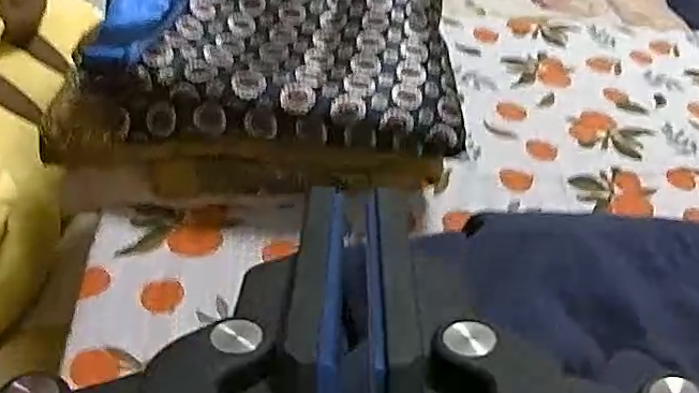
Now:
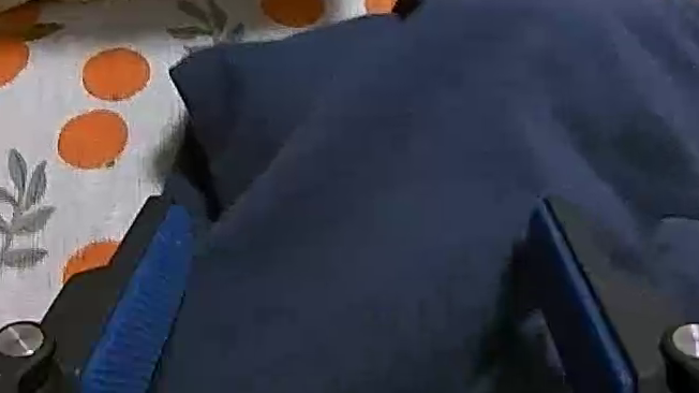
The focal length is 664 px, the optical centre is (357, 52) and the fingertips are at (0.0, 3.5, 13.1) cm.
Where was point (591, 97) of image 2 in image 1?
[579, 281]
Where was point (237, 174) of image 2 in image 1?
[369, 319]
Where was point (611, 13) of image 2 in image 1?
[601, 235]
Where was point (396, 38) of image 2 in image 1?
[465, 249]
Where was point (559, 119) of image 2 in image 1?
[561, 299]
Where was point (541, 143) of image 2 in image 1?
[545, 306]
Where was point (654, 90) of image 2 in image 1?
[625, 284]
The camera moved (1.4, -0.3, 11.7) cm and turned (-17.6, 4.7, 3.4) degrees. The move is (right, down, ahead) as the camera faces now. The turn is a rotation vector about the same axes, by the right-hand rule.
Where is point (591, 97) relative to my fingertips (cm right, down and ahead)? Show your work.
Same point in image 1: (579, 281)
Lens distortion: too large to triangulate
Depth ≈ 16.0 cm
Right of the camera ≈ 5.9 cm
Down from the camera ≈ 1.1 cm
Offset = (right, down, depth) - fingertips = (5.9, 1.1, 16.0) - (0.0, 3.5, 13.1) = (5.9, -2.4, 2.9) cm
Between the fingers? no
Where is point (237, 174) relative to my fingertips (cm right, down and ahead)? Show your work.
Same point in image 1: (369, 319)
Lens distortion: large, but it has little effect on this depth
With the camera's turn undone = (369, 319) rotated by (17.6, -4.7, -3.4) degrees = (324, 103)
Parallax in x = 324 - 237 = 87 px
Pixels from centre = 324 - 357 = -33 px
Depth = (focal length · move right - pixels from centre · move ahead) / parallax = (664 · 1.4 - (-33) · 11.7) / 87 = (929.6 - (-386.1)) / 87 = 1315.7 / 87 = 15.1 cm
Right of the camera = (x - centre x) · depth / focal length = (237 - 357) · 15.1 / 664 = -2.7 cm
Down from the camera = (y - centre y) · depth / focal length = (174 - 52) · 15.1 / 664 = 2.8 cm
Offset = (right, down, depth) - fingertips = (-2.7, 2.8, 15.1) - (0.0, 3.5, 13.1) = (-2.7, -0.7, 2.0) cm
Between the fingers? no
